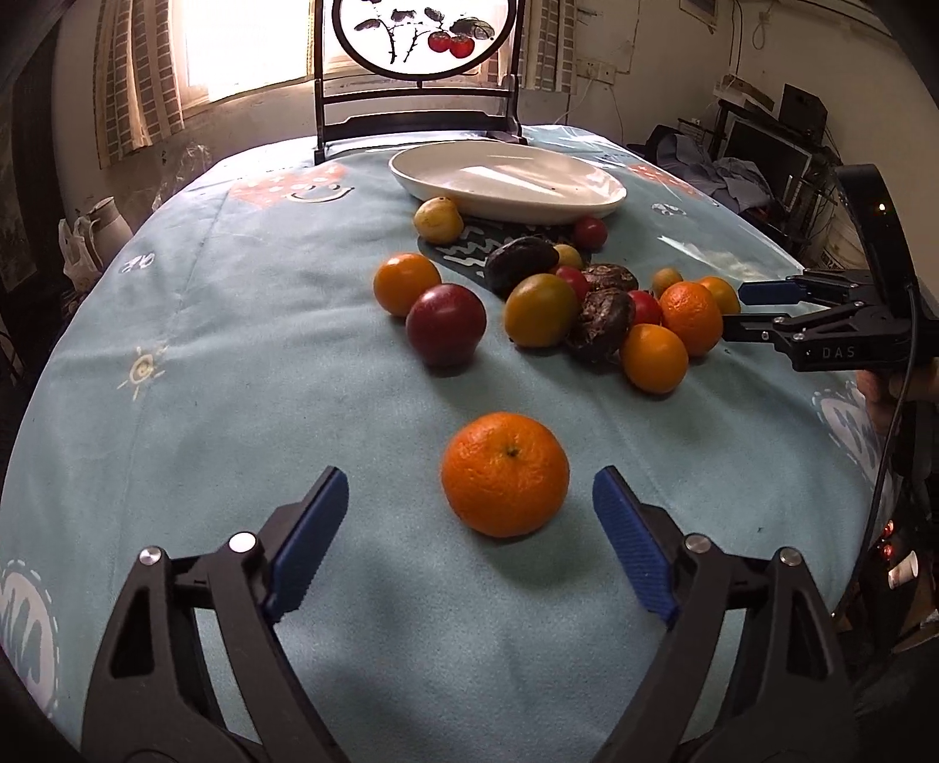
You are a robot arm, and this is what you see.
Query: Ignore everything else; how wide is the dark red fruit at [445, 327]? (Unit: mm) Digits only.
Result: 35
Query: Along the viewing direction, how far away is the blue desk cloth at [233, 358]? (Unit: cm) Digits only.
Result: 17.3
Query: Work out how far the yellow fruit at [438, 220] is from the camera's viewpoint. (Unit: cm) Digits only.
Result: 25.5
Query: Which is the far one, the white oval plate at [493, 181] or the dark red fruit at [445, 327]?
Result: white oval plate
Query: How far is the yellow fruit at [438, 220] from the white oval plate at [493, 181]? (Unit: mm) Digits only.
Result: 165
